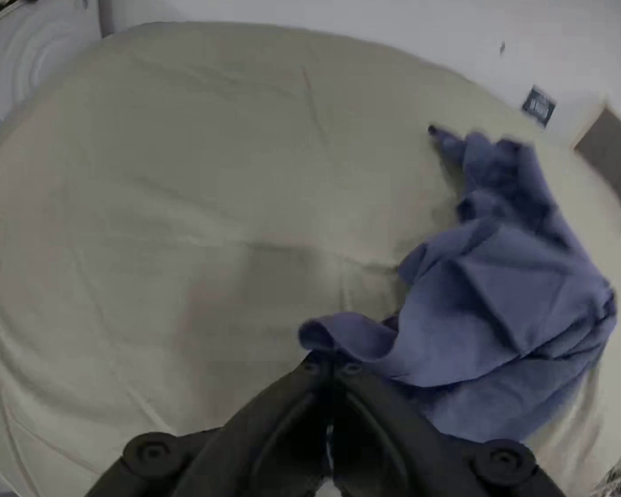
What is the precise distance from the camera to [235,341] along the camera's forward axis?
0.470 feet

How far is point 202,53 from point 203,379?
50.9 centimetres

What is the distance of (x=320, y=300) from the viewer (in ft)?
0.541

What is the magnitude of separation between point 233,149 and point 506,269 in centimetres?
24.6

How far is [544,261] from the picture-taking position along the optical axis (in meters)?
0.139

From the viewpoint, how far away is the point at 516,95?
2.225 feet

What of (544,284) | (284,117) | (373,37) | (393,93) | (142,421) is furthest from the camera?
(373,37)

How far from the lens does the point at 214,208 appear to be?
0.184m

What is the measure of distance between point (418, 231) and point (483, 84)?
0.984m

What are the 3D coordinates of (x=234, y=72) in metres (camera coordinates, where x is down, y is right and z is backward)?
(-0.260, -0.118, -0.308)

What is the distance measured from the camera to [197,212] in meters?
0.180

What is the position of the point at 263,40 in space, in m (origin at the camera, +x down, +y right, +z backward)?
(-0.465, -0.118, -0.439)

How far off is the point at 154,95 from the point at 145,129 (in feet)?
0.283

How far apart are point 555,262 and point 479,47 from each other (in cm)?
96.7

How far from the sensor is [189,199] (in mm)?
184

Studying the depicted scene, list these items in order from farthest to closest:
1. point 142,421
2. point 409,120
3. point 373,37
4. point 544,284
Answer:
point 373,37
point 409,120
point 544,284
point 142,421

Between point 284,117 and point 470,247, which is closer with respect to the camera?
point 470,247

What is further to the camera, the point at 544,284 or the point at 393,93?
the point at 393,93

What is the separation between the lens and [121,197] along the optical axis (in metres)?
0.175

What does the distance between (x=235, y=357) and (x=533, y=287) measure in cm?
20.6

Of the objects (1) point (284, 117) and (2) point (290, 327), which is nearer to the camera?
(2) point (290, 327)

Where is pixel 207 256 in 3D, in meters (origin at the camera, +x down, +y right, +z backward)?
(0.005, -0.071, -0.166)

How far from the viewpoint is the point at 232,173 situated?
0.203m
